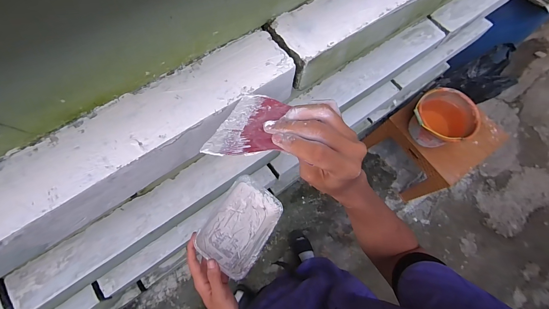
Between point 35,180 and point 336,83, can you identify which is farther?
point 336,83

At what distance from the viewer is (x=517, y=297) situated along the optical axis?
1.384m

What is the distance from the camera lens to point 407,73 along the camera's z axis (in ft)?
3.434

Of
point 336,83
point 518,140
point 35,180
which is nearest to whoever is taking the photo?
point 35,180

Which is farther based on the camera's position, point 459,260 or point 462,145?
point 459,260

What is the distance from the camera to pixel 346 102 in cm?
67.8

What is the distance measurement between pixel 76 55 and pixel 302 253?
143.8 cm

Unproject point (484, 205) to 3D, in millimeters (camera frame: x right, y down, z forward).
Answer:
(1340, 329, 1639)

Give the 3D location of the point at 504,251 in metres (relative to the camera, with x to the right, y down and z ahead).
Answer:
(1.342, 0.564, 1.498)

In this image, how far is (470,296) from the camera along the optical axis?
0.970ft

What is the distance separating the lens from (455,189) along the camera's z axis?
167.8 centimetres

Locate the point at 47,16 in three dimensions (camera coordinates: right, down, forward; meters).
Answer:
(-0.202, -0.122, 0.228)

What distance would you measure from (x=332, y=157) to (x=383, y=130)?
1400mm

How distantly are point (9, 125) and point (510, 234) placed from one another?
2184 millimetres

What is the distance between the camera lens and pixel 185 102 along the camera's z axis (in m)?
0.320

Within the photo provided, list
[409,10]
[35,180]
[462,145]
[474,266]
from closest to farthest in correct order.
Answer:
[35,180] → [409,10] → [462,145] → [474,266]

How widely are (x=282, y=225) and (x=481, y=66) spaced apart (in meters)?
1.304

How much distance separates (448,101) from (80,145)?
57.35 inches

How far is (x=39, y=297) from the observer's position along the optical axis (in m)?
0.474

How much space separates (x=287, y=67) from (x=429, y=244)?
1.680 metres

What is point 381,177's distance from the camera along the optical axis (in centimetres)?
170.6

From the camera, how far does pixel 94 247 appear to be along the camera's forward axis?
1.662 ft

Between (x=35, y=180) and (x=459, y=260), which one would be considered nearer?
(x=35, y=180)
